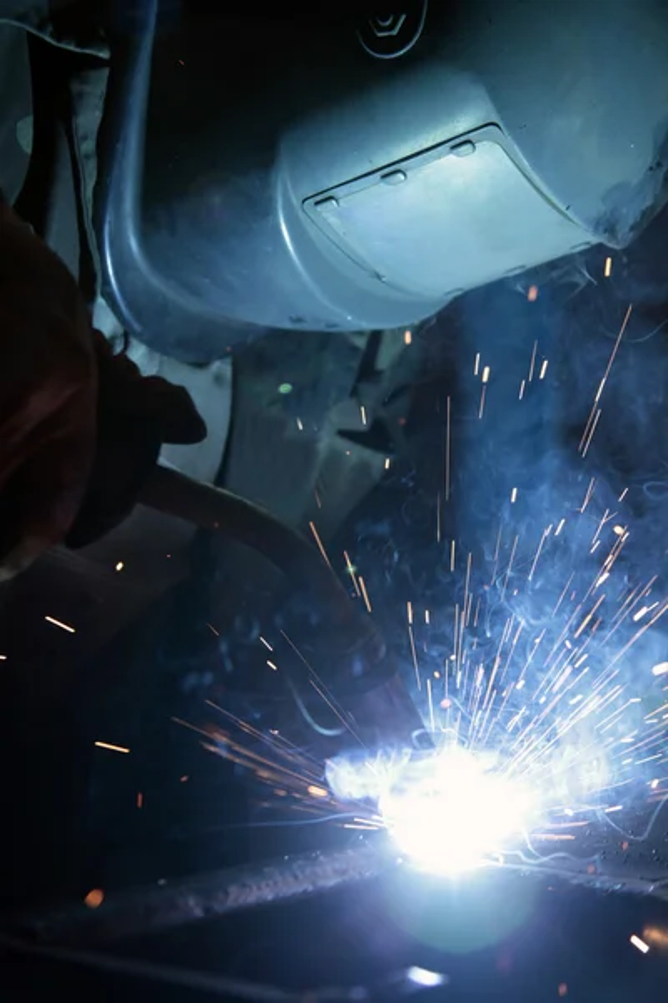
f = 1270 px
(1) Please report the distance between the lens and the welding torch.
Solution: Roughly 615 millimetres.
